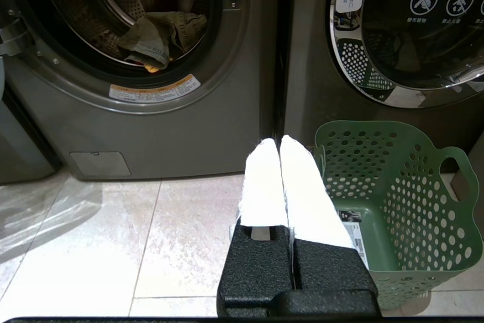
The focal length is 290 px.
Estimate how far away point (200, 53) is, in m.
0.742
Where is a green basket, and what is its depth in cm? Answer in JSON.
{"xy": [399, 199], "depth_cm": 78.7}
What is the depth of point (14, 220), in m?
0.913
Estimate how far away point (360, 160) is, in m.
0.804
